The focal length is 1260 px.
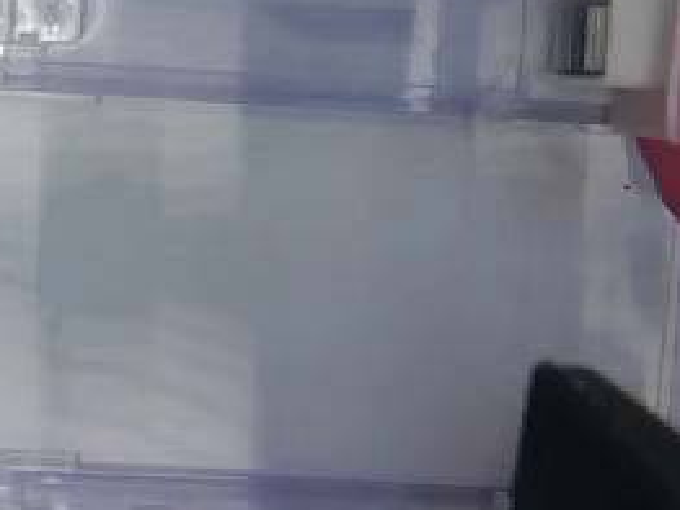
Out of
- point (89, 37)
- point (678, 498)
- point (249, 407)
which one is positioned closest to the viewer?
point (678, 498)

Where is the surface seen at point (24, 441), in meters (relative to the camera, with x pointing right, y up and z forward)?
(-0.067, -0.040, 0.270)

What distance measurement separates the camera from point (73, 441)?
0.893 feet

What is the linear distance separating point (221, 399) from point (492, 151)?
0.08 m

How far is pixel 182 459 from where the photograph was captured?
0.910 feet

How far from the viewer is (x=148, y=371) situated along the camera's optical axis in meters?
0.27

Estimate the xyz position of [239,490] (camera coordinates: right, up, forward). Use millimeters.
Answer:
(-22, -51, 281)

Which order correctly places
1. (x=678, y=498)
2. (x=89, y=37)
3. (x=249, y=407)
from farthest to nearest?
(x=249, y=407)
(x=89, y=37)
(x=678, y=498)

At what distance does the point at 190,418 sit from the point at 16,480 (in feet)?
0.13

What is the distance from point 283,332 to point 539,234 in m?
0.06

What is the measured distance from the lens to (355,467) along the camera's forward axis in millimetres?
285

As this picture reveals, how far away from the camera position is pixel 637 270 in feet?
0.95

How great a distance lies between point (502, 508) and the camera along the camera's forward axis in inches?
11.32

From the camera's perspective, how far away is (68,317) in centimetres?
26.7

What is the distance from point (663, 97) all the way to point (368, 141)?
0.06 meters

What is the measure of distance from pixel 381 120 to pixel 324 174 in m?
0.02

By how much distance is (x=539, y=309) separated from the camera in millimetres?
287

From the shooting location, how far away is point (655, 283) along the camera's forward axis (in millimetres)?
291

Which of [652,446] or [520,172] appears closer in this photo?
[652,446]

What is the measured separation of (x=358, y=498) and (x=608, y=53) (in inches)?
4.38

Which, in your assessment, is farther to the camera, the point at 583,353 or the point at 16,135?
the point at 583,353

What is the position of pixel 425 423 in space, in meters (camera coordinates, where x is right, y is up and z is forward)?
(0.018, -0.036, 0.286)

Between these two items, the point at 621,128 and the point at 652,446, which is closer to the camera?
the point at 652,446
